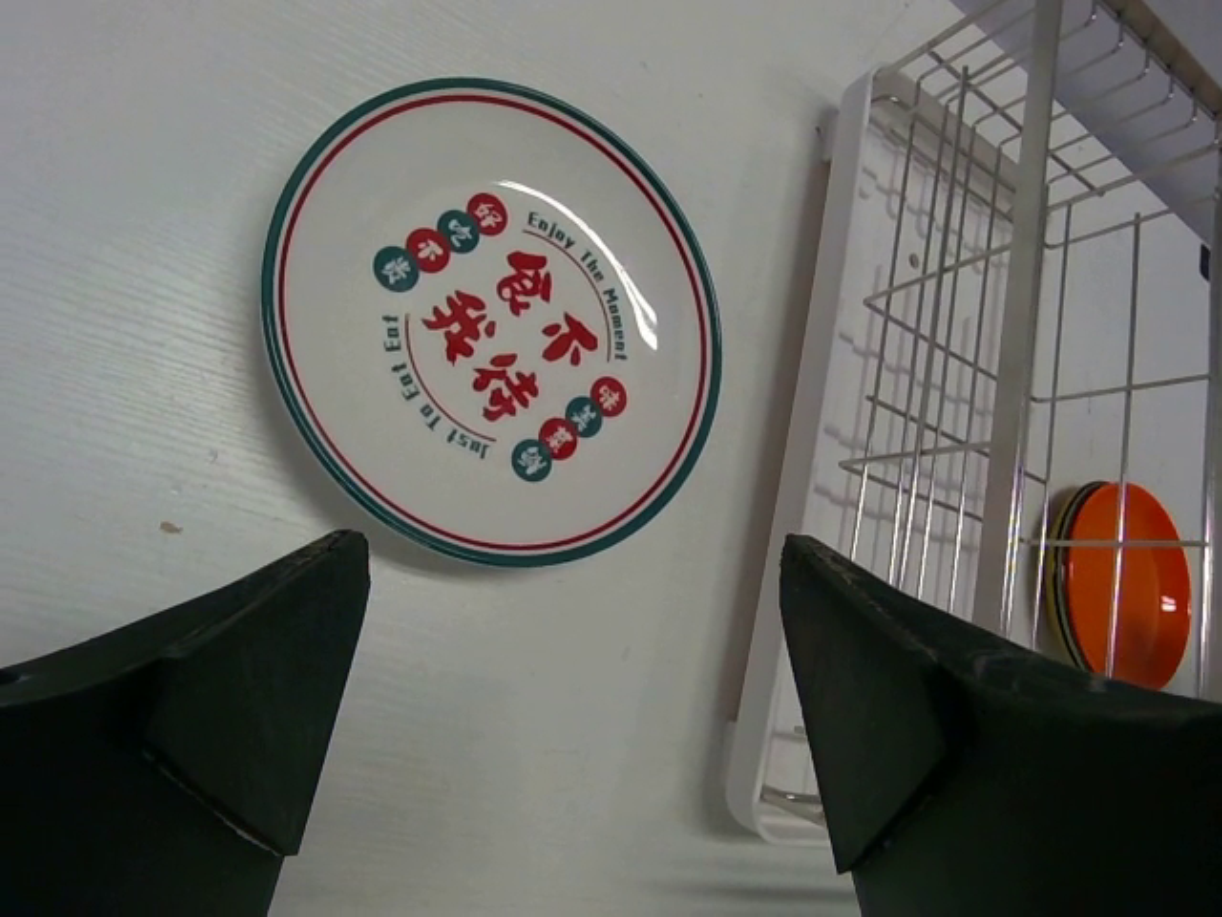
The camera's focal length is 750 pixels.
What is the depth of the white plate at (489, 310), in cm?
29.4
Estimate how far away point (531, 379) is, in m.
0.32
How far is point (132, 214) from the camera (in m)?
0.27
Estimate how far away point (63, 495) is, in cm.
25.2
